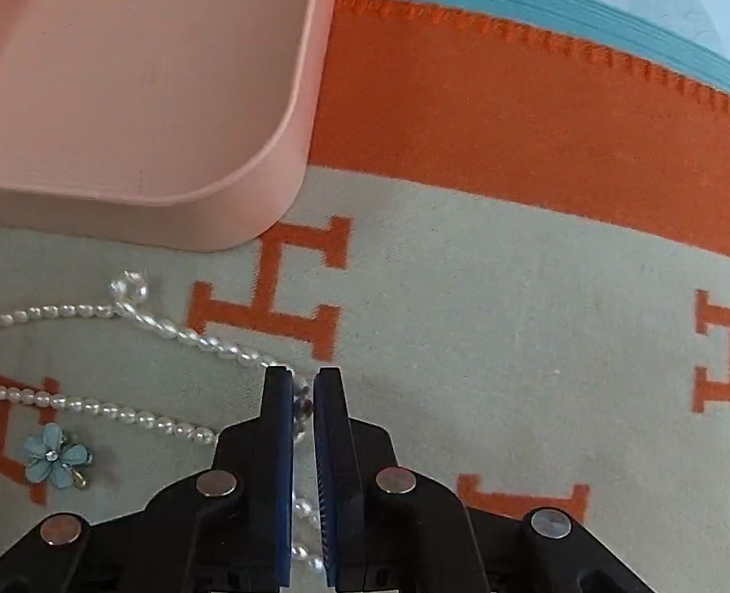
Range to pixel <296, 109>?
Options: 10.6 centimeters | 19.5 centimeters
10.6 centimeters
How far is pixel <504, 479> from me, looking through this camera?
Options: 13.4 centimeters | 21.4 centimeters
13.4 centimeters
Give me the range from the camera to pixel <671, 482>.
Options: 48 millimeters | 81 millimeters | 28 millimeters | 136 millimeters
136 millimeters
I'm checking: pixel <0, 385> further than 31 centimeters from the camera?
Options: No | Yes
No
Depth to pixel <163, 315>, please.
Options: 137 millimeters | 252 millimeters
137 millimeters
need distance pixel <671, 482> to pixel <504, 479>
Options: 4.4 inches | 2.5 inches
2.5 inches
